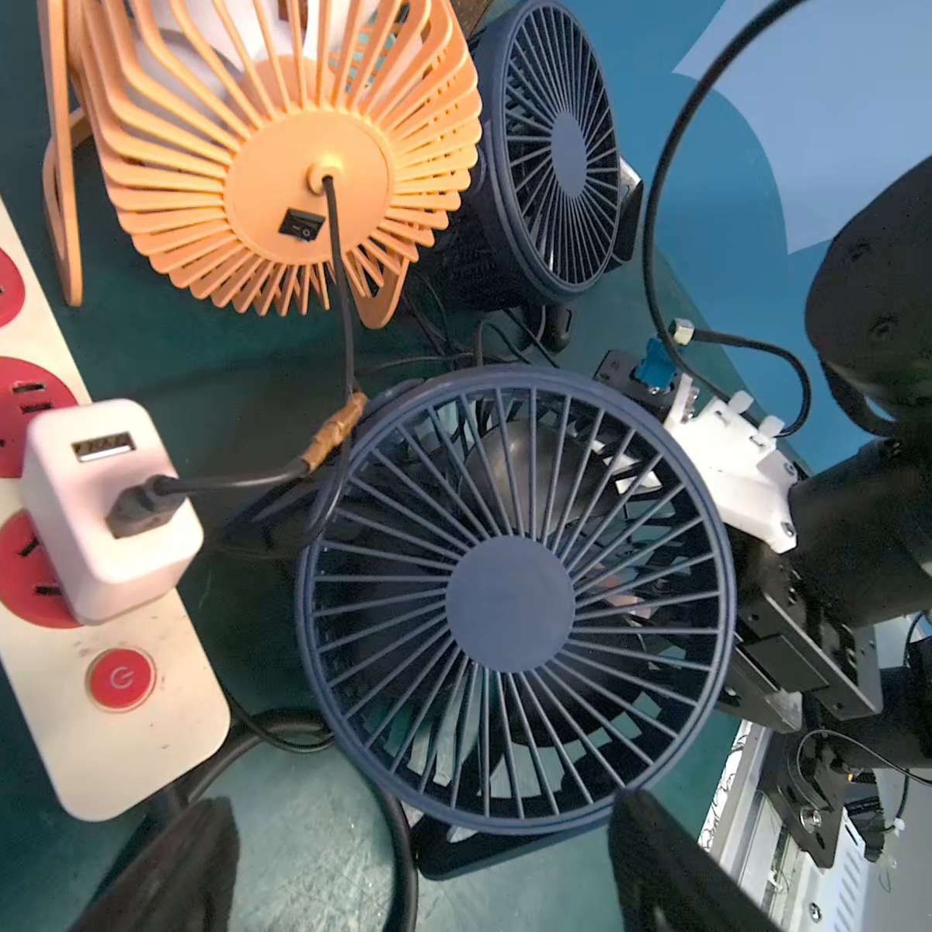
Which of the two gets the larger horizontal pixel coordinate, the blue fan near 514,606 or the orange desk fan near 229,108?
The blue fan.
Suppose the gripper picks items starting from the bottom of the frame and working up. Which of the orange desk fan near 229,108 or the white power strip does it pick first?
The white power strip.
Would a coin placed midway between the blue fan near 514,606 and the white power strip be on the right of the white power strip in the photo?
Yes.
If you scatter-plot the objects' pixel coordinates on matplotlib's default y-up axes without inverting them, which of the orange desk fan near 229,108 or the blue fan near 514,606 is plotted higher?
The blue fan.
